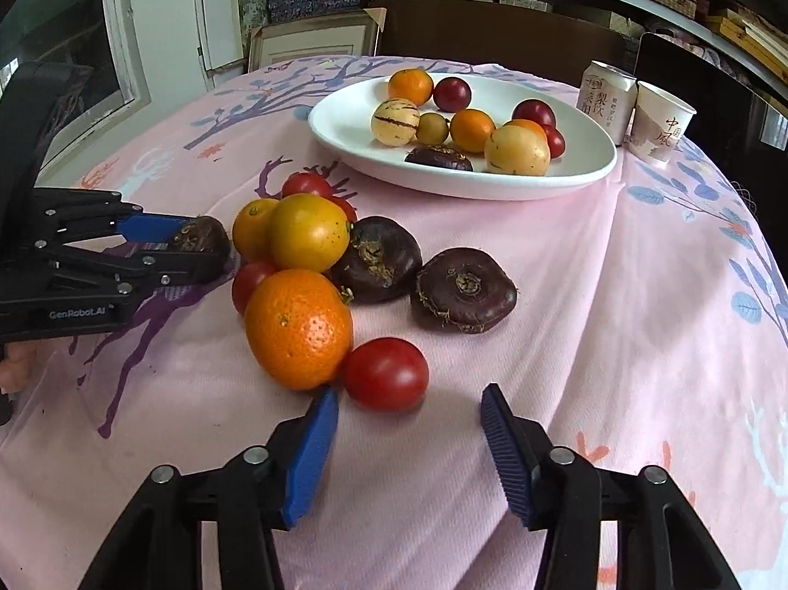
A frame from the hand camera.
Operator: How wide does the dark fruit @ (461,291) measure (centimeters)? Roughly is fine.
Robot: 4cm
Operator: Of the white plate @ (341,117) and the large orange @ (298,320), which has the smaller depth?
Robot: the large orange
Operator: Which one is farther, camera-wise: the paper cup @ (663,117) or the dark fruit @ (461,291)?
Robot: the paper cup
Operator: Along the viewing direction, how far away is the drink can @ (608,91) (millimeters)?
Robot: 245mm
